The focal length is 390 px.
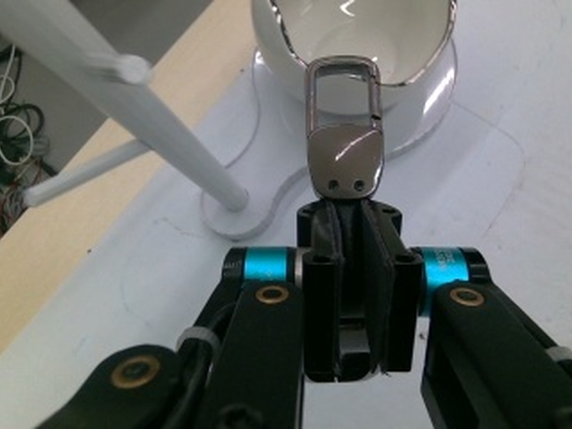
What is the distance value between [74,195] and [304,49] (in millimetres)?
241

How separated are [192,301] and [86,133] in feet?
3.305

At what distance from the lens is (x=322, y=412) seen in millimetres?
262

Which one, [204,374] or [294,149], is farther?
[294,149]

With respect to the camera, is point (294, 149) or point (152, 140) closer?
point (152, 140)

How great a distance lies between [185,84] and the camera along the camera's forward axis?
36.1 cm

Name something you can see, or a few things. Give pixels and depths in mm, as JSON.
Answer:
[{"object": "silver metal keychain clip", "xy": [344, 134], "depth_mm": 109}]

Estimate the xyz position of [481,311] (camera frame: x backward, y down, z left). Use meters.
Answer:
(-0.064, 0.017, -0.033)

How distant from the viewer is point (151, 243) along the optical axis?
31.5 centimetres

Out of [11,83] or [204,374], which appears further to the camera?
[11,83]

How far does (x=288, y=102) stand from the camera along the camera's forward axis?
314 mm

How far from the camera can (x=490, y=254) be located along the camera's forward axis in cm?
27.0

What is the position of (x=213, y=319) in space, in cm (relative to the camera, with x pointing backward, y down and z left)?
(-7.5, 2.0, 1.4)

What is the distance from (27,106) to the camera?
1.172 m

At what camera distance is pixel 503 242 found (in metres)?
0.271

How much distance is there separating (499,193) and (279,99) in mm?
186

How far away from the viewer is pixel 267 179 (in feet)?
0.983
